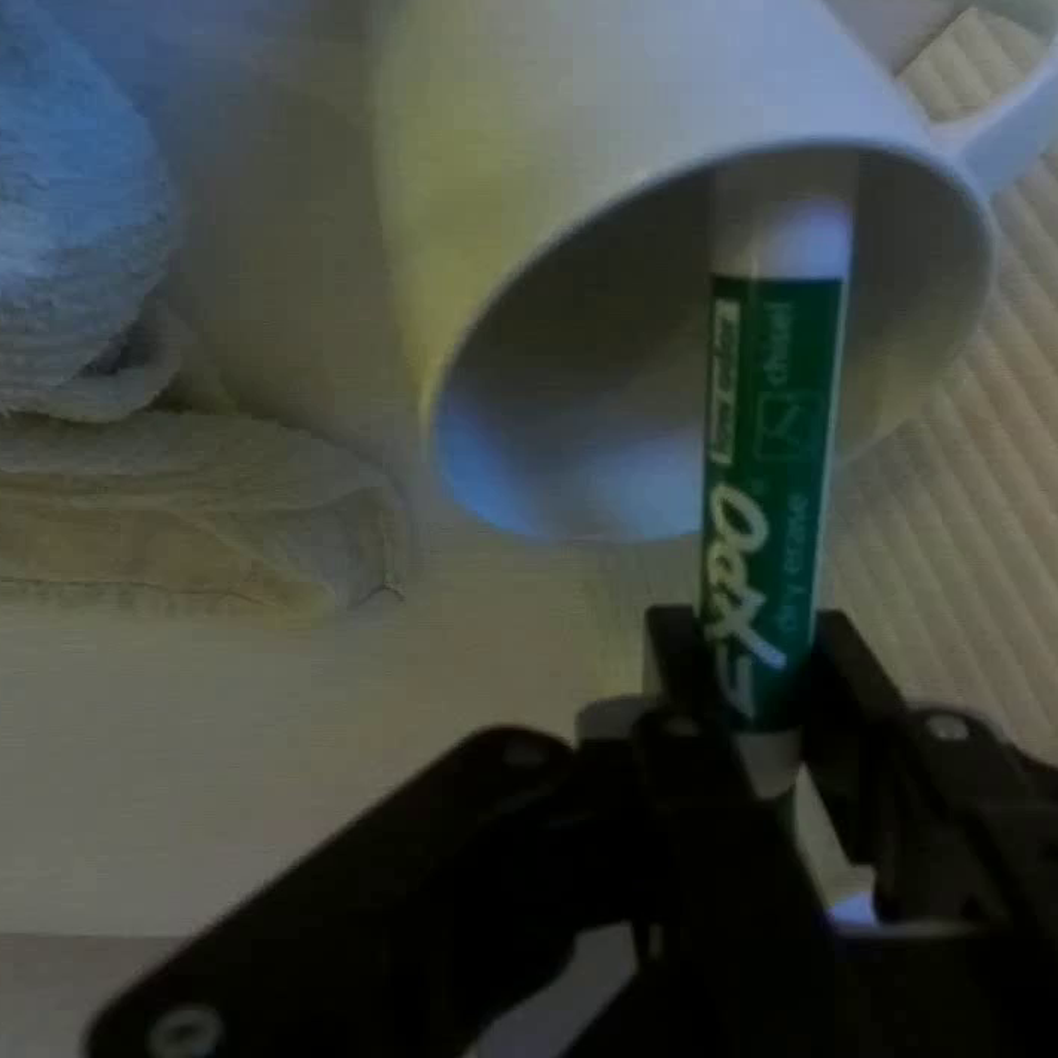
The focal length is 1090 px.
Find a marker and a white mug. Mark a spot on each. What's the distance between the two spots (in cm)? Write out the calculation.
Marker: at (783, 192), depth ~ 12.0 cm
White mug: at (572, 95), depth ~ 12.7 cm
Offset in the image plane ~ 2.7 cm
Depth offset = 12.7 - 12.0 = 0.7 cm
Total distance = sqrt(offset in the image plane**2 + depth offset**2) = sqrt(2.7**2 + 0.7**2) = 2.8 cm
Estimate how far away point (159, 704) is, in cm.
41.5
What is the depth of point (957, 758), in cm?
12.1
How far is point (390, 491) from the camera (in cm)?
33.8
